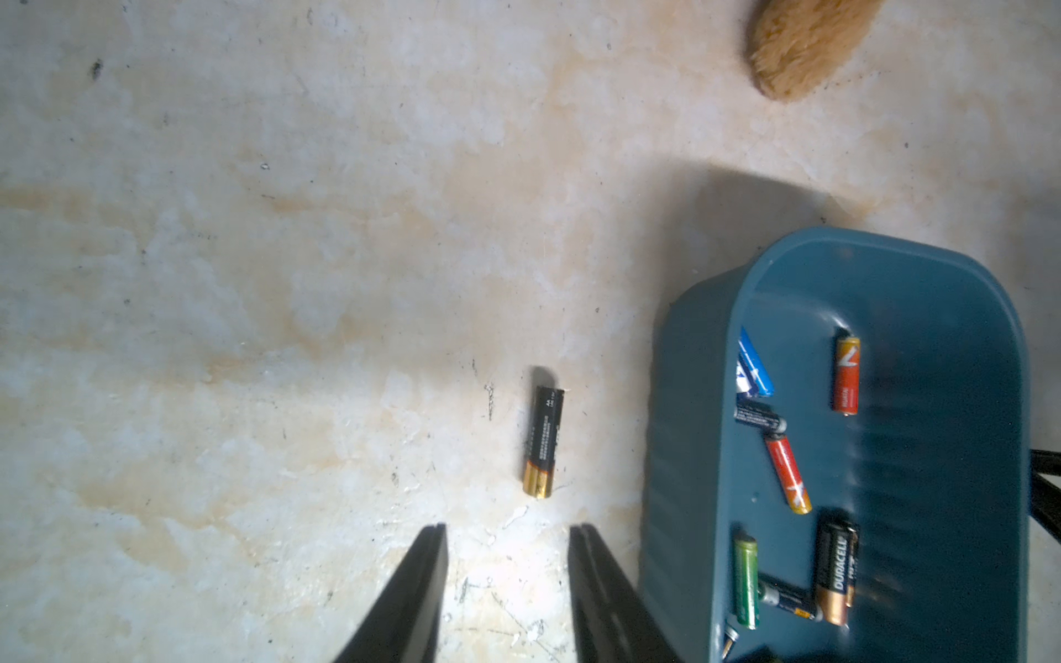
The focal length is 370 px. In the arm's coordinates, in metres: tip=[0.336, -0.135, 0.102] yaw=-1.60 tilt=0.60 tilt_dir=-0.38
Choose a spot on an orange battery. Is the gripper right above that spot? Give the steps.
Orange battery: pixel (849, 343)
Spot straight below the gripper: (476, 460)
Offset right in the image ≈ 0.220 m
Offset up in the image ≈ 0.054 m
Image right, in the arm's axes = (cos(yaw), sin(yaw)) = (cos(-1.60), sin(-1.60)) = (-0.029, -1.000)
Image up, in the arm's axes = (-sin(yaw), cos(yaw)) = (1.000, -0.029)
Move = offset right × image right + offset up × image up = 0.220 × (-0.029, -1.000) + 0.054 × (1.000, -0.029) = (0.048, -0.222) m
Target = tip + move = (0.336, -0.135) + (0.048, -0.222) = (0.384, -0.357) m
Distance to move = √(0.048² + (-0.222)²) = 0.227 m
Lined up (within 0.02 m)? 0.227 ≥ 0.02, so no
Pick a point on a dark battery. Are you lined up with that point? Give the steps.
Dark battery: pixel (539, 473)
Spot straight below the gripper: (476, 460)
Offset right in the image ≈ 0.028 m
Offset up in the image ≈ -0.005 m
Image right, in the arm's axes = (cos(yaw), sin(yaw)) = (cos(-1.60), sin(-1.60)) = (-0.029, -1.000)
Image up, in the arm's axes = (-sin(yaw), cos(yaw)) = (1.000, -0.029)
Move = offset right × image right + offset up × image up = 0.028 × (-0.029, -1.000) + (-0.005) × (1.000, -0.029) = (-0.006, -0.028) m
Target = tip + move = (0.336, -0.135) + (-0.006, -0.028) = (0.330, -0.163) m
Distance to move = √((-0.006)² + (-0.028)²) = 0.029 m
Lined up (within 0.02 m)? 0.029 ≥ 0.02, so no
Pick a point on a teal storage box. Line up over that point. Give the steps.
Teal storage box: pixel (923, 463)
Spot straight below the gripper: (476, 460)
Offset right in the image ≈ 0.239 m
Offset up in the image ≈ -0.008 m
Image right, in the arm's axes = (cos(yaw), sin(yaw)) = (cos(-1.60), sin(-1.60)) = (-0.029, -1.000)
Image up, in the arm's axes = (-sin(yaw), cos(yaw)) = (1.000, -0.029)
Move = offset right × image right + offset up × image up = 0.239 × (-0.029, -1.000) + (-0.008) × (1.000, -0.029) = (-0.015, -0.239) m
Target = tip + move = (0.336, -0.135) + (-0.015, -0.239) = (0.321, -0.374) m
Distance to move = √((-0.015)² + (-0.239)²) = 0.239 m
Lined up before moving (within 0.02 m)? 0.239 ≥ 0.02, so no
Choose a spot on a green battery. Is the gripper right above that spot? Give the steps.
Green battery: pixel (746, 548)
Spot straight below the gripper: (476, 460)
Offset right in the image ≈ 0.146 m
Offset up in the image ≈ -0.050 m
Image right, in the arm's axes = (cos(yaw), sin(yaw)) = (cos(-1.60), sin(-1.60)) = (-0.029, -1.000)
Image up, in the arm's axes = (-sin(yaw), cos(yaw)) = (1.000, -0.029)
Move = offset right × image right + offset up × image up = 0.146 × (-0.029, -1.000) + (-0.050) × (1.000, -0.029) = (-0.054, -0.145) m
Target = tip + move = (0.336, -0.135) + (-0.054, -0.145) = (0.282, -0.280) m
Distance to move = √((-0.054)² + (-0.145)²) = 0.155 m
Lined up (within 0.02 m)? 0.155 ≥ 0.02, so no
